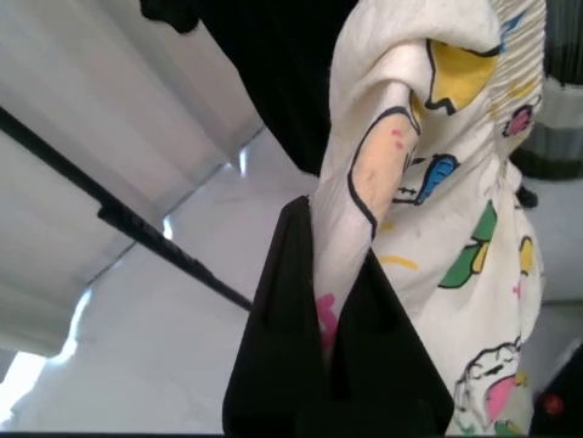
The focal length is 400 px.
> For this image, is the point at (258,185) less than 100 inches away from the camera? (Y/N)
Y
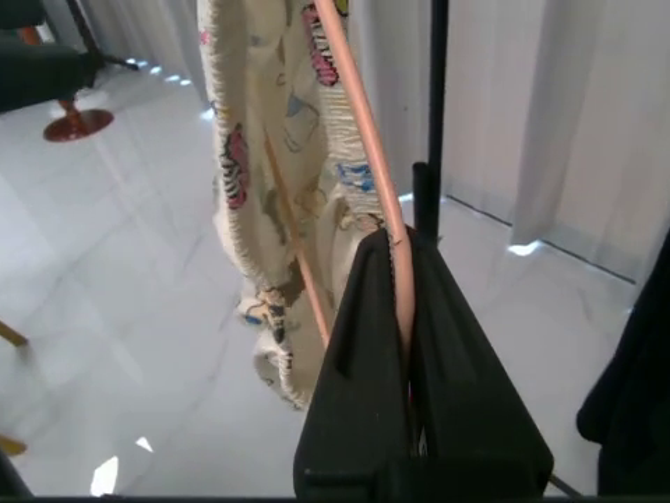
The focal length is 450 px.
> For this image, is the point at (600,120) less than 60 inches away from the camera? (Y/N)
Y
